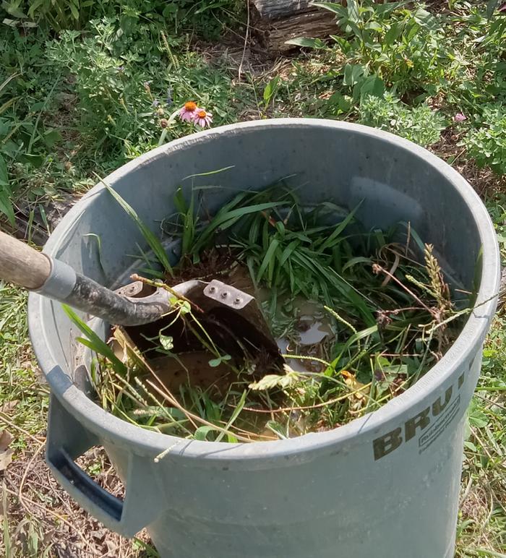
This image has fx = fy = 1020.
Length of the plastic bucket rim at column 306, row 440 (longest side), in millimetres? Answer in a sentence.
The estimate for the length of the plastic bucket rim at column 306, row 440 is 497 millimetres.
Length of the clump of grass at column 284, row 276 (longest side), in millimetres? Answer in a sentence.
The estimate for the length of the clump of grass at column 284, row 276 is 504 millimetres.
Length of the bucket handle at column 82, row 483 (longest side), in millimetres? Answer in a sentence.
The estimate for the length of the bucket handle at column 82, row 483 is 176 millimetres.
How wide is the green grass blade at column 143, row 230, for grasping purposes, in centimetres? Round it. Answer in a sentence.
Width-wise, the green grass blade at column 143, row 230 comes in at 1 centimetre.
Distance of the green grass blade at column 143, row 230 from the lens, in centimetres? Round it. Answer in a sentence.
The green grass blade at column 143, row 230 has a depth from the camera of 138 centimetres.
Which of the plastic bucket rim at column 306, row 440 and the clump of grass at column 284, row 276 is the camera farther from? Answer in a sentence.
Between the plastic bucket rim at column 306, row 440 and the clump of grass at column 284, row 276, the more distant from the lens is the clump of grass.
